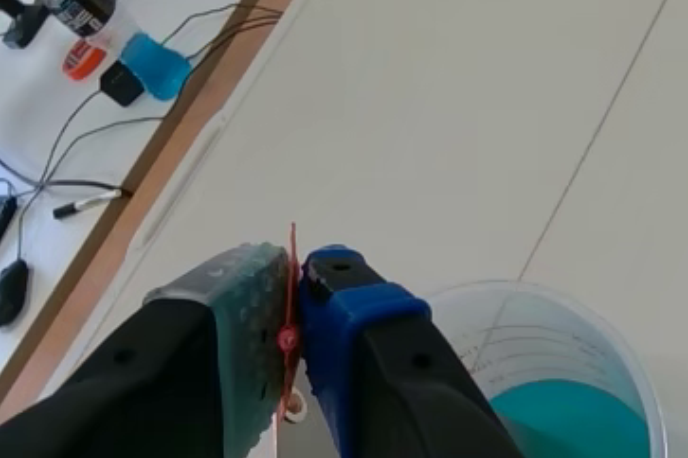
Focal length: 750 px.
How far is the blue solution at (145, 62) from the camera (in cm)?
95.5
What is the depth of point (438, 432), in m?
0.076
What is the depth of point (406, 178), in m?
0.373
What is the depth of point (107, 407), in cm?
7.8
